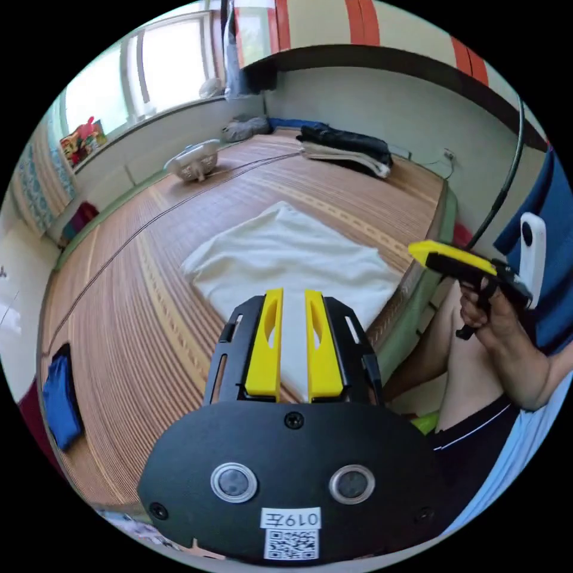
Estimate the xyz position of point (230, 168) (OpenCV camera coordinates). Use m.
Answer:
(-0.498, -1.016, 1.125)

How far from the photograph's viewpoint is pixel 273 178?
892 mm

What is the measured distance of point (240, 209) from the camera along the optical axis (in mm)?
718

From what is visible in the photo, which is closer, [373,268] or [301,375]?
[301,375]

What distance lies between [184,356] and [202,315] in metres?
0.13

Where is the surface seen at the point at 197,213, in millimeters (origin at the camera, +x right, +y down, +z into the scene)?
(-479, -398, 737)

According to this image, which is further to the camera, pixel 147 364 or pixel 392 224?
pixel 392 224

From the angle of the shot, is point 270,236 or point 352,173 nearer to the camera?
point 270,236

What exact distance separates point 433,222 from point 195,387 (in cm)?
123.2

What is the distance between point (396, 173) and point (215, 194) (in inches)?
53.78

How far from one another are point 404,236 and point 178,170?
1.63 metres

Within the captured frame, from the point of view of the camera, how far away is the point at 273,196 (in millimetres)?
763

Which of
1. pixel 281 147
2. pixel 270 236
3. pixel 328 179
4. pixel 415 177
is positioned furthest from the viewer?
pixel 281 147

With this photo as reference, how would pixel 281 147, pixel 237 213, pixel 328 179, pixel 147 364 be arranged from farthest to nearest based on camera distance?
pixel 281 147, pixel 328 179, pixel 237 213, pixel 147 364

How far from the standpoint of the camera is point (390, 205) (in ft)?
2.36

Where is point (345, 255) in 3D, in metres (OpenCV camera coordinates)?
(0.180, -0.116, 0.524)

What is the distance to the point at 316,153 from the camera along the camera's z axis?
41.31 inches

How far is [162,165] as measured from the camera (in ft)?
5.32

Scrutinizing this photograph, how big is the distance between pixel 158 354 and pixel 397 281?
0.76 m

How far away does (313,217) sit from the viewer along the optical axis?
0.66 meters

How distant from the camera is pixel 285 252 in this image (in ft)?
1.80

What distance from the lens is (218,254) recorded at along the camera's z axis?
54.5cm

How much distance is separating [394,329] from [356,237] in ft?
1.19
